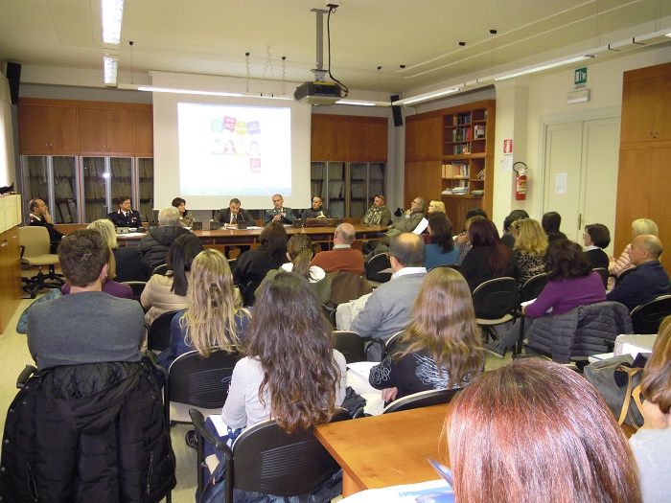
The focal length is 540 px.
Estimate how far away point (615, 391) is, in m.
1.695
